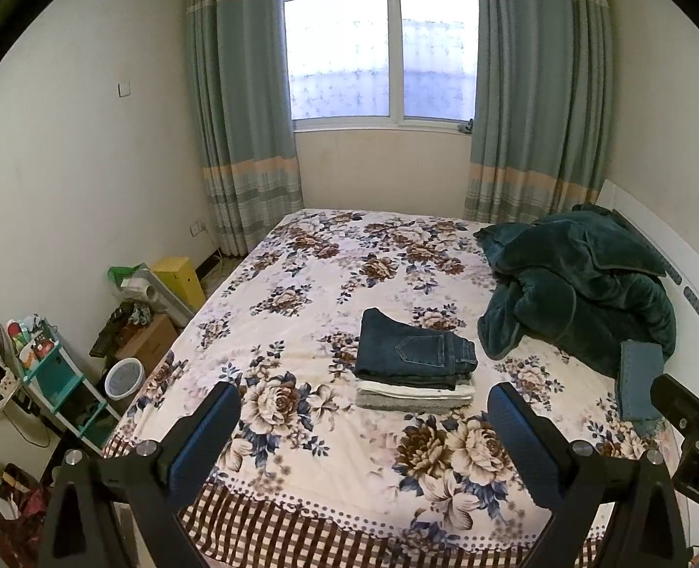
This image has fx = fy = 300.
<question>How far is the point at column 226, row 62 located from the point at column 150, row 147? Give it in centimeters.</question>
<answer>69.9 centimeters.</answer>
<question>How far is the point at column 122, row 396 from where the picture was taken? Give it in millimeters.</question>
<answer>1016 millimeters.</answer>
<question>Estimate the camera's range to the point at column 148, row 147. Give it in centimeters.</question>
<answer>141.2 centimeters.</answer>
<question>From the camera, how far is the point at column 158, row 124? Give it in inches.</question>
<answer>56.1 inches.</answer>
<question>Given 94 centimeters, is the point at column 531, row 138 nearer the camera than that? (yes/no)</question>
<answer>No.</answer>
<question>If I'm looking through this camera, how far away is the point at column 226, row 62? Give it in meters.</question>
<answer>1.389 meters.</answer>
